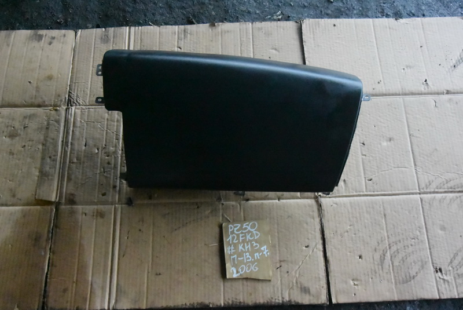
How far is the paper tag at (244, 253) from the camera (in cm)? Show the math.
Edges: (247, 221), (247, 278)
Real size ≈ 11.7 cm
Apparent size = 278 - 221 = 57 px
Focal length ≈ 420 px
Depth = focal length × real size / apparent size = 420 × 11.7 / 57 = 86.2 cm
